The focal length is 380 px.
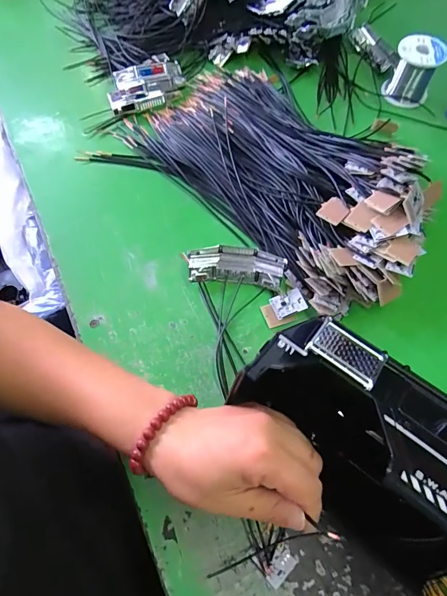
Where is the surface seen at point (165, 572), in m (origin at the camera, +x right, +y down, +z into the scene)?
(-0.045, 0.210, 0.280)

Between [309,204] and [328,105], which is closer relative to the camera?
[309,204]

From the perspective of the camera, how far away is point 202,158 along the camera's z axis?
1.524 feet

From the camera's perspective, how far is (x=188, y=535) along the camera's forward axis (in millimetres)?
292

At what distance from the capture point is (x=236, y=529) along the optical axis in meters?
0.296

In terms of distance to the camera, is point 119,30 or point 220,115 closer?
point 220,115

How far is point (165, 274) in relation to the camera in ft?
1.316

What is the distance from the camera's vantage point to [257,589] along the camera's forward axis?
276 millimetres

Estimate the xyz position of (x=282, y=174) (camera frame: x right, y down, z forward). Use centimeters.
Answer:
(6.7, -14.2, 43.8)

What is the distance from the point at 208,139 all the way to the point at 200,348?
268 millimetres

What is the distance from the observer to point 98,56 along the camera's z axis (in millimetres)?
570

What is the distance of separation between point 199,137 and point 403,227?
268mm

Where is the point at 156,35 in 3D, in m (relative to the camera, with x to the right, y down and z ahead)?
(-0.098, -0.384, 0.563)

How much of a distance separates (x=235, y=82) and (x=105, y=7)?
0.892 ft

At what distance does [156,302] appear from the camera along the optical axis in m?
0.388

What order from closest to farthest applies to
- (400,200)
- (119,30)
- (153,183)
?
1. (400,200)
2. (153,183)
3. (119,30)

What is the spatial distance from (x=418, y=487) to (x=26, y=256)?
1.517ft

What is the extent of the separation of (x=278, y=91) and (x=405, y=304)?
0.355 metres

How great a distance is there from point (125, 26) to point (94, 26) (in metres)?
0.046

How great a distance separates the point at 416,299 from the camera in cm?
39.4

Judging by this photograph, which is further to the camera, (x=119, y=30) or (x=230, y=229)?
(x=119, y=30)

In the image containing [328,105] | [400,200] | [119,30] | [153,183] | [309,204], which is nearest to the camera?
[400,200]

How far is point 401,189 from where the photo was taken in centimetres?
37.7
